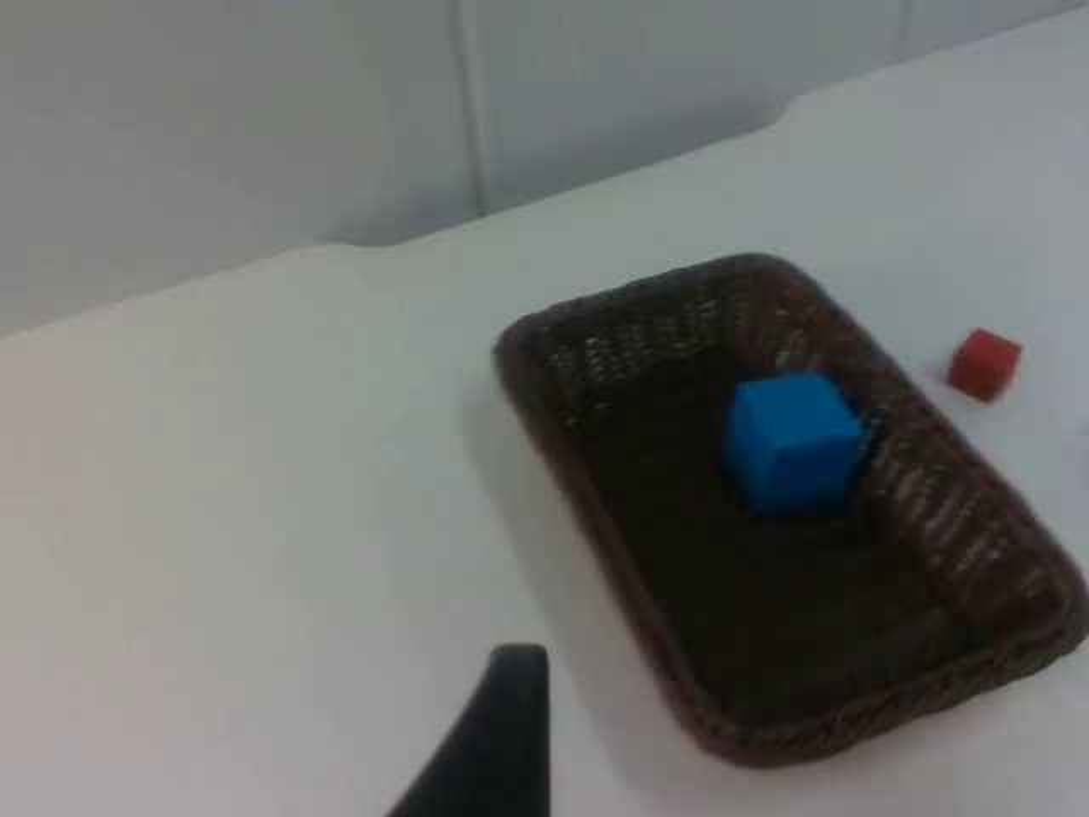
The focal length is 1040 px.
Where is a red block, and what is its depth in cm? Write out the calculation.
Pixel: (986, 361)
Edge pixels: (969, 396), (997, 333)
Span in pixels = √((997 − 969)² + (396 − 333)²) = 69 px
Real span ≈ 3.9 cm
Distance = focal length × real span / span in pixels = 1040 × 3.9 / 69 = 58.8 cm
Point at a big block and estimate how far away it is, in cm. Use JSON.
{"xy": [792, 439], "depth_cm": 51.9}
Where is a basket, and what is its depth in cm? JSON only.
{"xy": [553, 428], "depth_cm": 53.0}
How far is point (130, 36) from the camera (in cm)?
60.3
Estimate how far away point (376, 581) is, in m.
0.547
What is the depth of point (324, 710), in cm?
49.5
